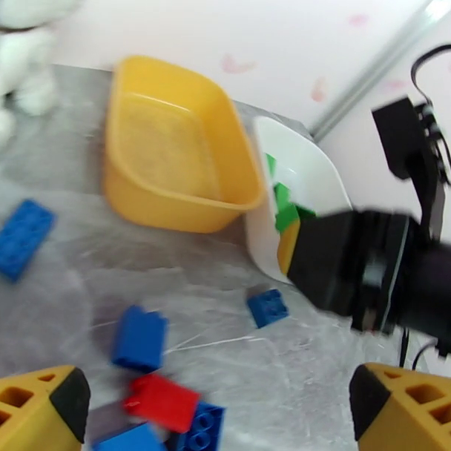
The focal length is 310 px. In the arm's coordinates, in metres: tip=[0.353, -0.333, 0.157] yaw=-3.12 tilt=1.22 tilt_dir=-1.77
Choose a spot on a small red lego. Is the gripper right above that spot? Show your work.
Small red lego: at (159, 400)
Going straight down, the gripper lands at: (116, 409)
Error right in the image ≈ 0.021 m
Error up in the image ≈ 0.010 m
Image right, in the arm's axes = (cos(yaw), sin(yaw)) = (cos(-3.12), sin(-3.12)) = (-1.000, -0.022)
Image up, in the arm's axes = (-sin(yaw), cos(yaw)) = (0.022, -1.000)
Move = error right · image right + error up · image up = 0.021 · (-1.000, -0.022) + 0.010 · (0.022, -1.000) = (-0.021, -0.010) m
Goal = tip + move = (0.353, -0.333) + (-0.021, -0.010) = (0.332, -0.343) m
Distance to move = √((-0.021)² + (-0.010)²) = 0.023 m
Lined up (within 0.02 m)? 0.023 ≥ 0.02, so no
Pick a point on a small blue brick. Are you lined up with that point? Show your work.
Small blue brick: at (10, 252)
Going straight down, the gripper lands at: (116, 409)
Error right in the image ≈ -0.105 m
Error up in the image ≈ 0.088 m
Image right, in the arm's axes = (cos(yaw), sin(yaw)) = (cos(-3.12), sin(-3.12)) = (-1.000, -0.022)
Image up, in the arm's axes = (-sin(yaw), cos(yaw)) = (0.022, -1.000)
Move = error right · image right + error up · image up = -0.105 · (-1.000, -0.022) + 0.088 · (0.022, -1.000) = (0.107, -0.086) m
Goal = tip + move = (0.353, -0.333) + (0.107, -0.086) = (0.460, -0.419) m
Distance to move = √(0.107² + (-0.086)²) = 0.137 m
Lined up (within 0.02 m)? 0.137 ≥ 0.02, so no
